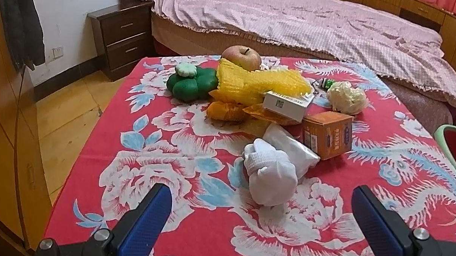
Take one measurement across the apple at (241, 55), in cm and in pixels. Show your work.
True span ≈ 6.6 cm
Edge pixels: (226, 48), (260, 65)
Span in the image = √((260 - 226)² + (65 - 48)²) = 38 px
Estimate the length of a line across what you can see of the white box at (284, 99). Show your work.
True span ≈ 4.9 cm
Edge pixels: (267, 92), (307, 109)
Span in the image = √((307 - 267)² + (109 - 92)²) = 43 px
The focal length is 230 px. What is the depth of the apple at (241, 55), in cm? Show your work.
Depth = focal length × true span / span in the image = 230 × 6.6 / 38 = 39.9 cm
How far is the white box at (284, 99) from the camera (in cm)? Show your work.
Depth = focal length × true span / span in the image = 230 × 4.9 / 43 = 26.2 cm
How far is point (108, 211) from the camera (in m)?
0.193
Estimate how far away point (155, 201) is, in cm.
9.3
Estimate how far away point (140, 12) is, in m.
1.340
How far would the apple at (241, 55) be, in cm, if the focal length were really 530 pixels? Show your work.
Depth = focal length × true span / span in the image = 530 × 6.6 / 38 = 92.1 cm
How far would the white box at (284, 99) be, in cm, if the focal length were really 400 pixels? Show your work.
Depth = focal length × true span / span in the image = 400 × 4.9 / 43 = 45.6 cm
